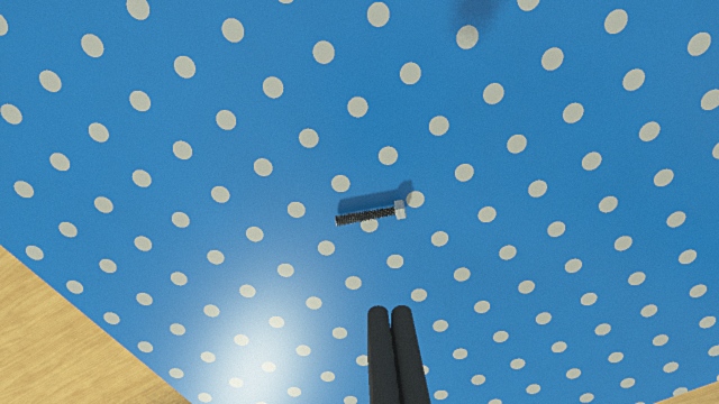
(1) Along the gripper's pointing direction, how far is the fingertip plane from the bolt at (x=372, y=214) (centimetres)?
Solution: 6.2 cm
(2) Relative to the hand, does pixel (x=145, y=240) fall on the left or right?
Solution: left
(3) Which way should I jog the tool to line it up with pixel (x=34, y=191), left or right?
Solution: left
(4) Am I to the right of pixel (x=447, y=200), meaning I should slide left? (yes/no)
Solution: no
